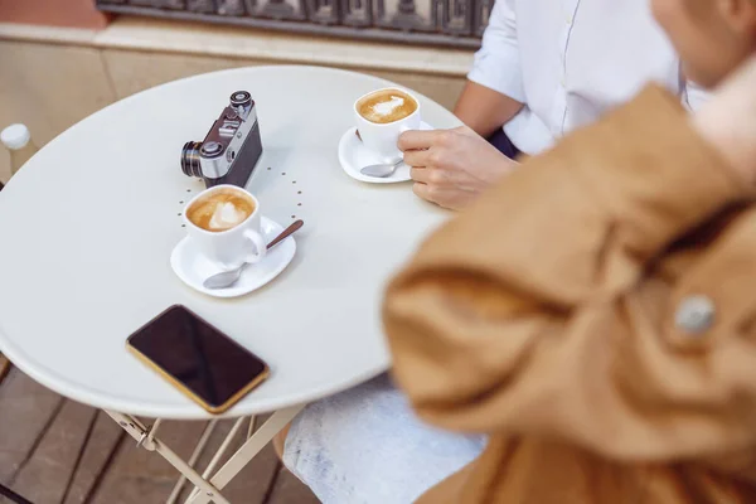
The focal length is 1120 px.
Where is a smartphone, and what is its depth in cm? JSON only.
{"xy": [198, 358], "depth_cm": 118.8}
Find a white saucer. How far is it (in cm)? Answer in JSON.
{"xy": [251, 272], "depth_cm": 127.6}
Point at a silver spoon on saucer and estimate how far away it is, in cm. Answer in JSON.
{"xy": [237, 272], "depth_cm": 126.6}
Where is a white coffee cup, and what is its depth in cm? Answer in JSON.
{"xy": [232, 237], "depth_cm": 122.5}
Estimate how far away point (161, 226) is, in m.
1.353
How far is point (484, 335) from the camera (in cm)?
83.6
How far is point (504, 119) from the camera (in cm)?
165.1
